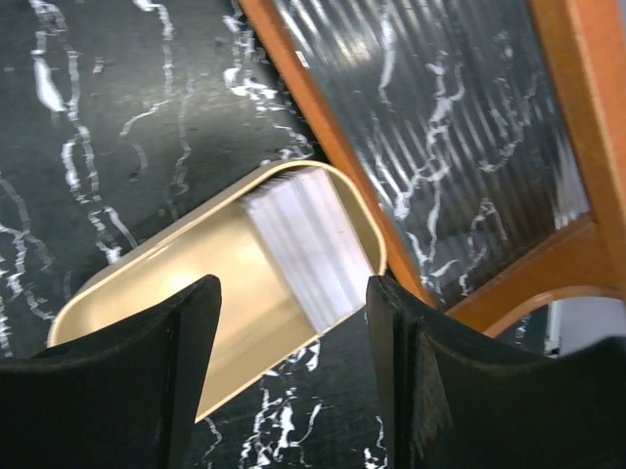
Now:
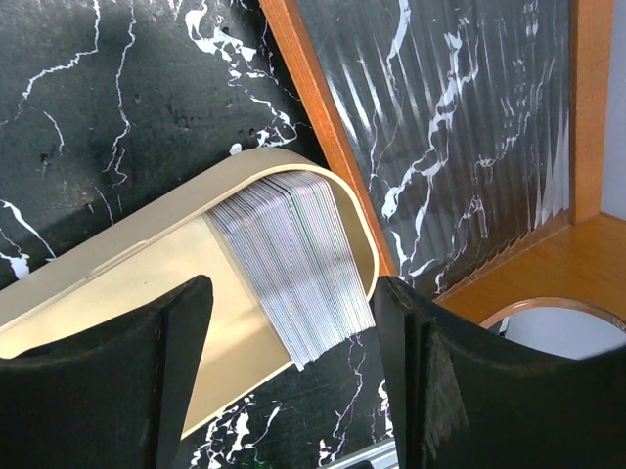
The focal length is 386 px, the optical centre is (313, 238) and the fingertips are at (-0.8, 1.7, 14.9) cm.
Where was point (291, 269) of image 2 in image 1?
[303, 240]
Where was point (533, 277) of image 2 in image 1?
[557, 271]
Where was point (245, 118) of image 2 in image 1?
[270, 140]
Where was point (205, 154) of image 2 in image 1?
[243, 169]
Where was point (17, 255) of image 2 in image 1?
[113, 247]
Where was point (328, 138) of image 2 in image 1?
[330, 145]
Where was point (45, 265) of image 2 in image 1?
[128, 252]
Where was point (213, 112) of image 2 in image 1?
[247, 137]
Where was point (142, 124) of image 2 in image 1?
[198, 149]
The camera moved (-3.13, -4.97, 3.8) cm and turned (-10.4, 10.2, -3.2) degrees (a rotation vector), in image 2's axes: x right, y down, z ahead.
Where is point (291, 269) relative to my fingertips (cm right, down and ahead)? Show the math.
In image 1: (303, 240)
Lens distortion: small
Corrected for the turn = (303, 240) rotated by (10.4, -10.2, 3.2) degrees = (234, 166)
Parallax in y = 166 - 269 = -103 px
Pixels from centre = 166 - 238 = -72 px
Depth = (focal length × move down - pixels from centre × move ahead) / parallax = (386 × (-4.97) - (-72) × 3.8) / (-103) = (-1918.42 - (-273.6)) / (-103) = -1644.82 / (-103) = 16.0 cm
Right of the camera = (x - centre x) × depth / focal length = (291 - 313) × 16.0 / 386 = -0.9 cm
Down from the camera = (y - centre y) × depth / focal length = (269 - 238) × 16.0 / 386 = 1.3 cm
Offset = (right, down, depth) - fingertips = (-0.9, 1.3, 16.0) - (-0.8, 1.7, 14.9) = (-0.1, -0.4, 1.1) cm
Would the fingertips close on that exact spot? maybe
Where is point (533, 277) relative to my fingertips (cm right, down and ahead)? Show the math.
In image 1: (557, 271)
Lens distortion: small
Corrected for the turn = (557, 271) rotated by (10.4, -10.2, 3.2) degrees = (469, 211)
Parallax in y = 211 - 277 = -66 px
Pixels from centre = 211 - 238 = -27 px
Depth = (focal length × move down - pixels from centre × move ahead) / parallax = (386 × (-4.97) - (-27) × 3.8) / (-66) = (-1918.42 - (-102.6)) / (-66) = -1815.82 / (-66) = 27.5 cm
Right of the camera ≈ 15.8 cm
Down from the camera ≈ 2.8 cm
Offset = (right, down, depth) - fingertips = (15.8, 2.8, 27.5) - (-0.8, 1.7, 14.9) = (16.6, 1.1, 12.6) cm
Would the fingertips close on that exact spot? no
